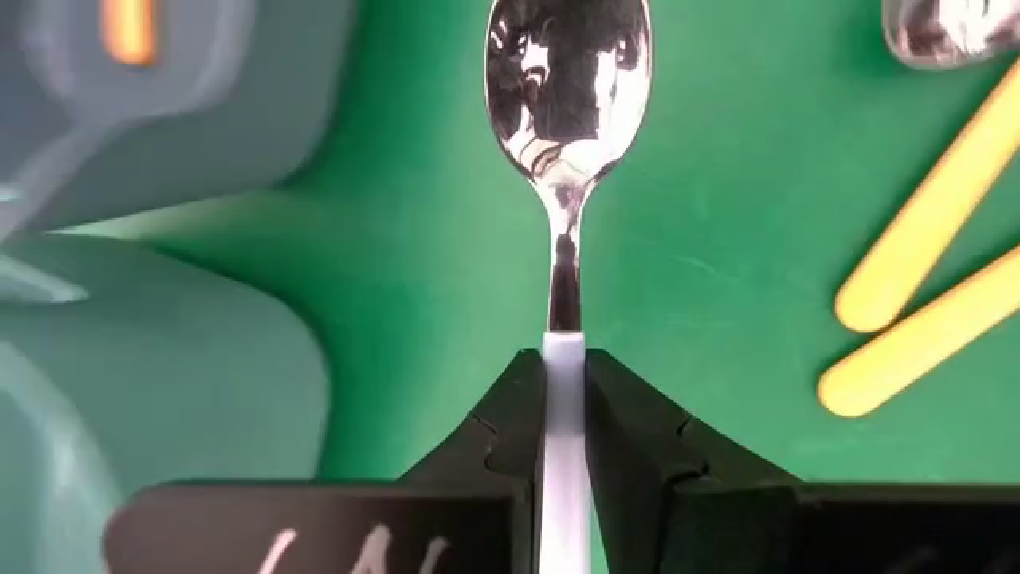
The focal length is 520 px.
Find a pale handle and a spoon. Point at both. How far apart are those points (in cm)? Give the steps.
Pale handle: at (880, 287), depth ≈ 16.8 cm
Spoon: at (568, 47), depth ≈ 8.9 cm
Offset in the image plane ≈ 11.8 cm
Depth offset = 16.8 - 8.9 = 7.9 cm
Total distance = √(offset in the image plane² + depth offset²) = √(11.8² + 7.9²) = 14.2 cm
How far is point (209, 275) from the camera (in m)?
0.22
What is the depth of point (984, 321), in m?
0.16
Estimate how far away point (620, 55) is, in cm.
9.0
